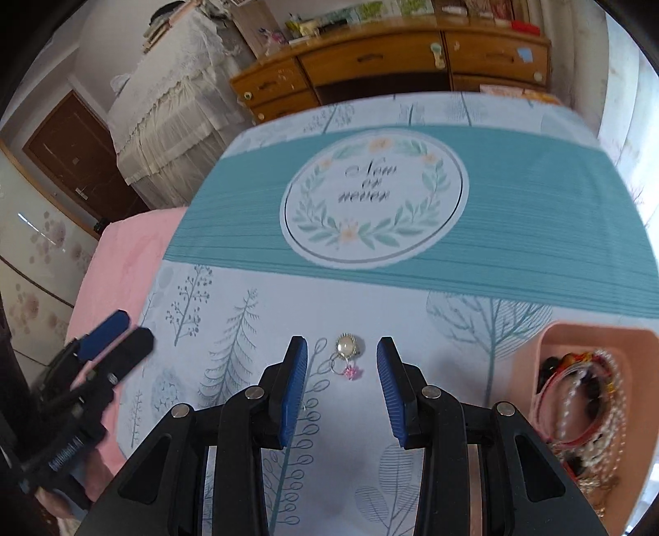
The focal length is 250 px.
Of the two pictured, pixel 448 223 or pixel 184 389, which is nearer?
pixel 448 223

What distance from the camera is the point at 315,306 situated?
0.20 m

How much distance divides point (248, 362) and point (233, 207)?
0.22 meters

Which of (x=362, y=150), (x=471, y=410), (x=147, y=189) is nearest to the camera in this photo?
(x=471, y=410)

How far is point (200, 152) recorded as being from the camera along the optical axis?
104.0 centimetres

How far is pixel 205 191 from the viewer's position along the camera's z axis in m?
0.38

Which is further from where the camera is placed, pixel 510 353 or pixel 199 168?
pixel 199 168

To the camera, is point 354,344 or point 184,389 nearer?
point 354,344

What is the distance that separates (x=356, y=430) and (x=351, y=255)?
13.9 centimetres

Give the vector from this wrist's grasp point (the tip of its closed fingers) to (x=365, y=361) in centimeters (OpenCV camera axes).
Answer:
(1.6, 1.8, 4.2)

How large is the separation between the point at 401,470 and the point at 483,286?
0.14m

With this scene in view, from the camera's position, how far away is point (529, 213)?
0.557 ft

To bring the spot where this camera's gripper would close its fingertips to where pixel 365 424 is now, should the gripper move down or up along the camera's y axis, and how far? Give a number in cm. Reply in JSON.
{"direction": "down", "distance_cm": 5.9}

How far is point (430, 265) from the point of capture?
185mm

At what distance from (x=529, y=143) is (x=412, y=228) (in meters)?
0.20

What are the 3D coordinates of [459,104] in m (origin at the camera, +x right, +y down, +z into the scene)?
(0.170, -0.257, 0.264)

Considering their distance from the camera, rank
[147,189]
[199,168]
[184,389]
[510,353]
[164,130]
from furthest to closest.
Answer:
[147,189]
[199,168]
[164,130]
[184,389]
[510,353]

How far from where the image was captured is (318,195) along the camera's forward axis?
261mm

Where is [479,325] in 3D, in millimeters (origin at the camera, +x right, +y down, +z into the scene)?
(95, 29, 153)

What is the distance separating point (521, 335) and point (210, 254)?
1.093 ft

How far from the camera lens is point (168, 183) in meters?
1.33

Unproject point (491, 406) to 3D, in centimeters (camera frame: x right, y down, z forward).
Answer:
(9.8, 7.9, 12.7)

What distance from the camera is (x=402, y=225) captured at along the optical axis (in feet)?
0.69

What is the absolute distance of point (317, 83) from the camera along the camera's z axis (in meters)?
0.70

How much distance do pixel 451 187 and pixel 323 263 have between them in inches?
5.49

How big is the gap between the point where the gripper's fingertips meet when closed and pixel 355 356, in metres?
0.05

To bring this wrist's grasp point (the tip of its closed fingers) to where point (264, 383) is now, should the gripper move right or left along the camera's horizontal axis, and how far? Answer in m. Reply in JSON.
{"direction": "left", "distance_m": 0.029}
